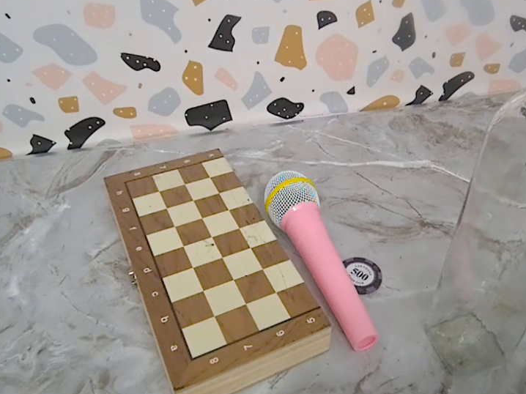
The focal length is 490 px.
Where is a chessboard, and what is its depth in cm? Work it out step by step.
Pixel: (238, 323)
Edge pixels: (142, 296), (283, 247)
Apparent size = √((283 − 142)² + (296 − 247)²) = 149 px
Actual size ≈ 11.8 cm
Distance from the camera = focal length × actual size ÷ apparent size = 490 × 11.8 ÷ 149 = 38.8 cm
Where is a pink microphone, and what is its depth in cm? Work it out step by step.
Pixel: (292, 198)
Edge pixels: (280, 173), (354, 348)
Apparent size = √((354 − 280)² + (348 − 173)²) = 190 px
Actual size ≈ 16.4 cm
Distance from the camera = focal length × actual size ÷ apparent size = 490 × 16.4 ÷ 190 = 42.3 cm
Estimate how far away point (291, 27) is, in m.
0.576
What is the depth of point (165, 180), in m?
0.475
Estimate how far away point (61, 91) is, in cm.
55.0
